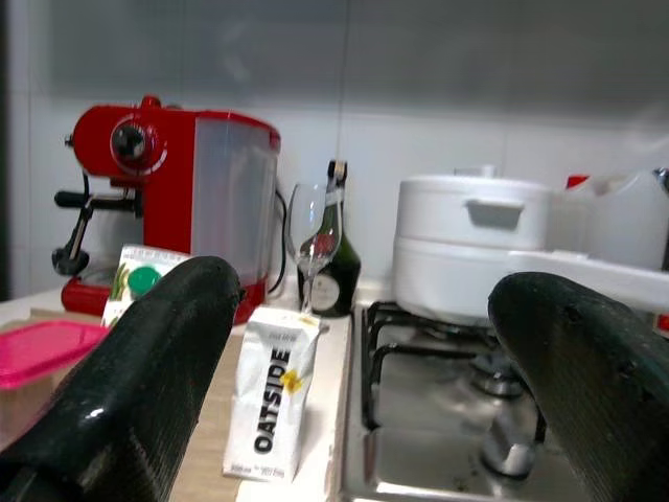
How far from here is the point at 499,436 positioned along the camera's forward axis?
0.267m

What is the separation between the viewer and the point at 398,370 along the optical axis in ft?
1.355

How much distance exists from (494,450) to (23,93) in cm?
91.3

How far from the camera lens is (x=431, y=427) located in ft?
1.017

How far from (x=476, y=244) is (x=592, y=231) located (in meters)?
0.199

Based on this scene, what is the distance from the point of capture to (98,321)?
511 mm

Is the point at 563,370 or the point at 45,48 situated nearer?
the point at 563,370

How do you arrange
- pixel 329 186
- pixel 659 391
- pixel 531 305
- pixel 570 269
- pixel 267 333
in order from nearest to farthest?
1. pixel 659 391
2. pixel 531 305
3. pixel 267 333
4. pixel 570 269
5. pixel 329 186

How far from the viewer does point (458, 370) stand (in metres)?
0.422

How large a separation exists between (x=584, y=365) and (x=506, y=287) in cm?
2.8

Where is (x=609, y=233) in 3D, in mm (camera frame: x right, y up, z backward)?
(354, 17, -537)

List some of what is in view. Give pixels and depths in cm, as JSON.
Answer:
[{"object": "Oatside carton", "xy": [270, 392], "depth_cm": 25.2}]

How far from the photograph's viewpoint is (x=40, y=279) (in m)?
0.772

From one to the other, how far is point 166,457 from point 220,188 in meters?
0.496

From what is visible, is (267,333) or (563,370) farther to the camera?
(267,333)

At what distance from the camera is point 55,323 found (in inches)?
11.76

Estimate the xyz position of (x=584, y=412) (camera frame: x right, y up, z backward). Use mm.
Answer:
(43, -28, -71)

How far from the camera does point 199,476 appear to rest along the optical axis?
0.799 feet
